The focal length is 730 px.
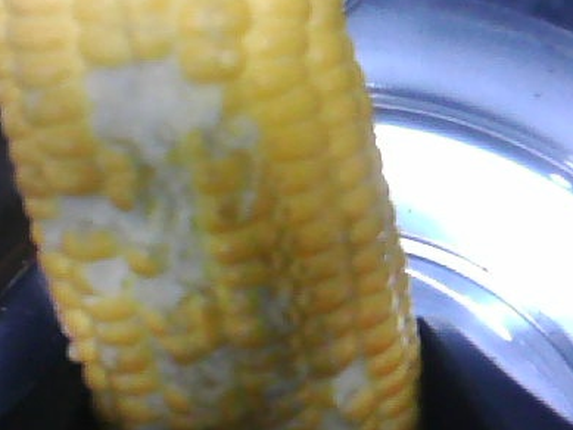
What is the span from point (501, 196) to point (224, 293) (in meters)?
0.102

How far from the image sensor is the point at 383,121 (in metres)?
0.177

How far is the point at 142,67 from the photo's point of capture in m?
0.084

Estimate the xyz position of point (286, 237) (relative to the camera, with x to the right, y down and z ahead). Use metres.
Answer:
(0.000, 0.003, 0.087)

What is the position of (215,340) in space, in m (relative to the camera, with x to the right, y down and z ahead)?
(-0.009, 0.016, 0.092)

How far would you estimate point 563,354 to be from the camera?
178mm

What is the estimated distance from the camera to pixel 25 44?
0.276ft

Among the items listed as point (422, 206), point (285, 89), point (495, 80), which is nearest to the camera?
point (285, 89)

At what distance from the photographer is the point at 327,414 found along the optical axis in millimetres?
96

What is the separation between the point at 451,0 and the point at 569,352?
3.44 inches

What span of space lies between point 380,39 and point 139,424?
101 mm

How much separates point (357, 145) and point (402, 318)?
1.06 inches

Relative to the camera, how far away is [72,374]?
0.097m

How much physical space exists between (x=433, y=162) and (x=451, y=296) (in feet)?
0.113

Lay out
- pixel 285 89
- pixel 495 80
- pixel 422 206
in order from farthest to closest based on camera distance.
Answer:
pixel 422 206 → pixel 495 80 → pixel 285 89

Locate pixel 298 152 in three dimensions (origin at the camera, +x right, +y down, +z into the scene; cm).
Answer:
(0.1, -0.7, 8.5)

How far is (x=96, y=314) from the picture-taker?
9.4cm

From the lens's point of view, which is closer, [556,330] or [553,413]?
[553,413]

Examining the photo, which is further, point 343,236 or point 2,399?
point 2,399

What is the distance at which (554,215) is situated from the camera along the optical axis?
167mm

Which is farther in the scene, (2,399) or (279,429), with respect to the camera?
(2,399)

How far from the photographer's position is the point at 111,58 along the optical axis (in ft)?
0.278

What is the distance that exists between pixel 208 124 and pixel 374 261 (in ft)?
0.092
